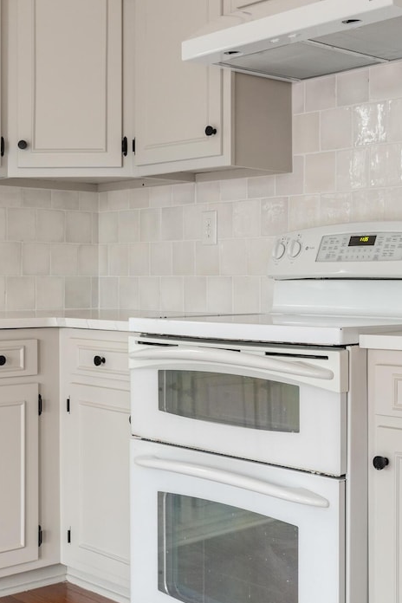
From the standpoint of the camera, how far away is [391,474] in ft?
6.18

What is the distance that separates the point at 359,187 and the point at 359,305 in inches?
15.5

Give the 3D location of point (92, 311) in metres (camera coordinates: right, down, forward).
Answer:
(-0.42, 0.04, 3.38)

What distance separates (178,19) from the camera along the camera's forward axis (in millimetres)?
2848

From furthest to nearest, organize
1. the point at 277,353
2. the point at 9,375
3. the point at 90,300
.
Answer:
1. the point at 90,300
2. the point at 9,375
3. the point at 277,353

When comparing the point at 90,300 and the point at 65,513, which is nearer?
the point at 65,513

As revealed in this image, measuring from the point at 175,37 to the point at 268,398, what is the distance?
4.57 feet

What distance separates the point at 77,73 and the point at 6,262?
786mm

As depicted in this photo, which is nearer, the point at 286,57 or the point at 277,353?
the point at 277,353

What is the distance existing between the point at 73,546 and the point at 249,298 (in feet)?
3.28

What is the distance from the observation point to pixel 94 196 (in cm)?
365

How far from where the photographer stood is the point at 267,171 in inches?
113

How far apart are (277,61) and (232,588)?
146 centimetres

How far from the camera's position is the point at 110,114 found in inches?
121

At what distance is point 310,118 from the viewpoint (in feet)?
9.10

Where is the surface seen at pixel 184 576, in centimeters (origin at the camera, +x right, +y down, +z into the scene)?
(-4, 71, 227)

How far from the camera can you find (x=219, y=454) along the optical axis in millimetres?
2172

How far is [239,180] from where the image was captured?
3027mm

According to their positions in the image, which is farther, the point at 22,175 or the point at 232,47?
the point at 22,175

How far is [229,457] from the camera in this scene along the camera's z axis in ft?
7.03

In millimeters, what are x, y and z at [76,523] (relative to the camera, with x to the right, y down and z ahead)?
(-403, 722, 2866)

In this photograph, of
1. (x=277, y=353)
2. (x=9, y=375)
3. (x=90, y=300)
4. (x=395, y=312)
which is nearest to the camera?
(x=277, y=353)

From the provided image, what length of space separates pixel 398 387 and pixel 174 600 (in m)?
0.89
